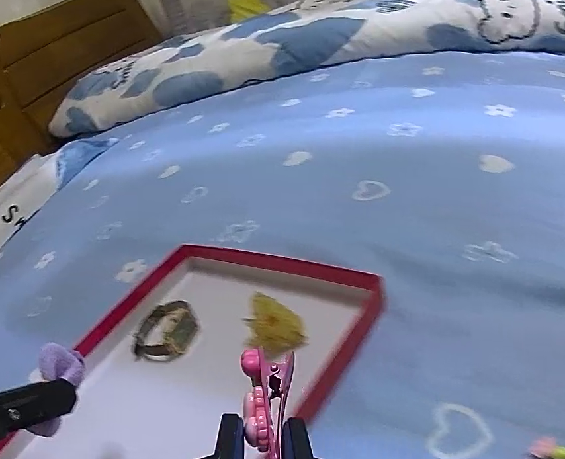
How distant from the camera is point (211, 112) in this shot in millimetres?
883

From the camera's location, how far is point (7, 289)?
21.89 inches

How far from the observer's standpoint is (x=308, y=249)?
0.365 metres

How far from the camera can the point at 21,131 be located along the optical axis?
45.72 inches

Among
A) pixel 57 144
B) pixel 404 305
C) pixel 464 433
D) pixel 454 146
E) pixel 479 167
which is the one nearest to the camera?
pixel 464 433

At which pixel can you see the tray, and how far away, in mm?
[356,345], 251 mm

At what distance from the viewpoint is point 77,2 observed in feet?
4.437

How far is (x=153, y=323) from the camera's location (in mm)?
343

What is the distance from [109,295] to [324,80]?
0.618 m

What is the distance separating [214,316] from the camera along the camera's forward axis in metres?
0.329

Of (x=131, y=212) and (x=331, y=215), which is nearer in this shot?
(x=331, y=215)

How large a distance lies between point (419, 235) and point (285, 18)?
953 millimetres

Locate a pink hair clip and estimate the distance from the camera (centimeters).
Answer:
(268, 398), 12.1 centimeters

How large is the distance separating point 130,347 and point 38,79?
133.6 centimetres

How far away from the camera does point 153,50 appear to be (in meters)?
1.321

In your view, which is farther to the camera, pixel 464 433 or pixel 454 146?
pixel 454 146

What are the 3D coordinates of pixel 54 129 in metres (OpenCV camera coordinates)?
(-0.768, -0.388, 1.231)

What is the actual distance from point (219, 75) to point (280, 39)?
181 mm

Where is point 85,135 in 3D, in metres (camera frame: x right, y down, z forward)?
(-0.634, -0.339, 1.219)
